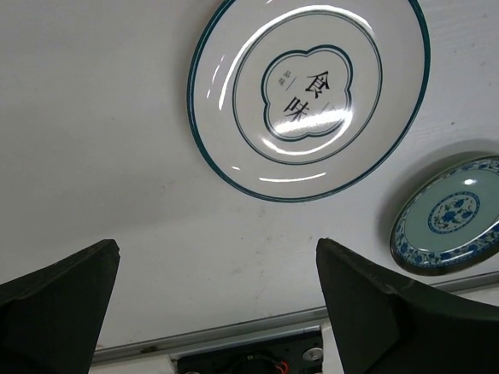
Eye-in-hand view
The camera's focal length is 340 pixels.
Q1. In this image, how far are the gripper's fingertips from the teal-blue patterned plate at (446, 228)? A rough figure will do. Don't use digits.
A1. thirty-one centimetres

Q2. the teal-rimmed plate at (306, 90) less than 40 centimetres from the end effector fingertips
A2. yep

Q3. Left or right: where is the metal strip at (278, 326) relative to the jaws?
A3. right

